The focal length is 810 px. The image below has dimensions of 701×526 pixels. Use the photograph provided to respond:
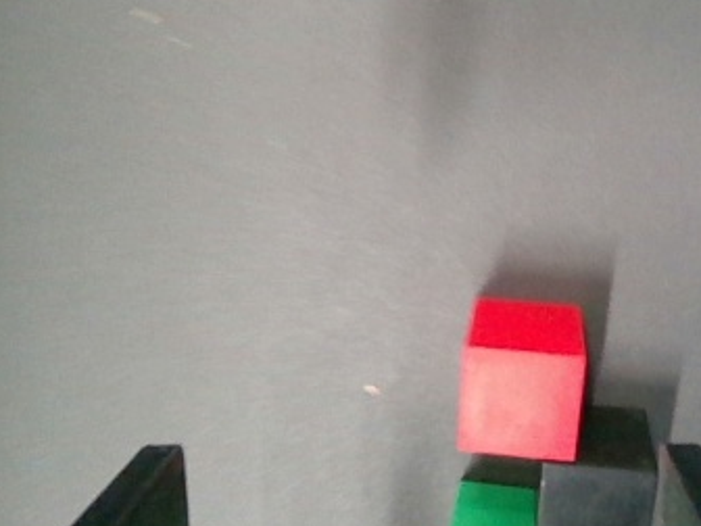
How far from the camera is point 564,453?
0.717ft

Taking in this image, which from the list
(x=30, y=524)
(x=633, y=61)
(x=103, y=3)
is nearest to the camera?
(x=633, y=61)

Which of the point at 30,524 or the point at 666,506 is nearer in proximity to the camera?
the point at 666,506

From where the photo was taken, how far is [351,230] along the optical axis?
0.259 m

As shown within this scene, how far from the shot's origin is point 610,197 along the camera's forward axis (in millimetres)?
238

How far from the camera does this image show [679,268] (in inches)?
9.45

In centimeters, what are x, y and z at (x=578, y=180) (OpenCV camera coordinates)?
(7.0, -2.5, 23.8)

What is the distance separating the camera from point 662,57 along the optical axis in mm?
222

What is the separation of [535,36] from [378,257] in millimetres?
85

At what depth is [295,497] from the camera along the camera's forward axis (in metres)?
0.293

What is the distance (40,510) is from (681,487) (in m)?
0.257

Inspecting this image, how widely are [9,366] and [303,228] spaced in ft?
0.393

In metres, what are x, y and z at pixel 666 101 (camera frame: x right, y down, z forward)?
(0.093, -0.047, 0.225)

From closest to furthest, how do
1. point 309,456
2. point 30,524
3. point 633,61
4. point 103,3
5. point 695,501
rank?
1. point 695,501
2. point 633,61
3. point 103,3
4. point 309,456
5. point 30,524

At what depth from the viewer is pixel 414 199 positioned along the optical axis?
25.2 cm

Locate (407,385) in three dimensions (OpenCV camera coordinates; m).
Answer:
(0.020, 0.040, 0.271)

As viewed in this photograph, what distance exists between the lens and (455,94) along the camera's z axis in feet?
0.782

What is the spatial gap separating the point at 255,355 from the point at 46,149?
0.095m

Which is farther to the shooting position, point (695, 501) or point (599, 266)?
point (599, 266)

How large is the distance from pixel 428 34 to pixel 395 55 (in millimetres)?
12

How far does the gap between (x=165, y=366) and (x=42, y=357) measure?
1.76 inches

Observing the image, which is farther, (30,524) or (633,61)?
(30,524)

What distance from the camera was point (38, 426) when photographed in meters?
0.308
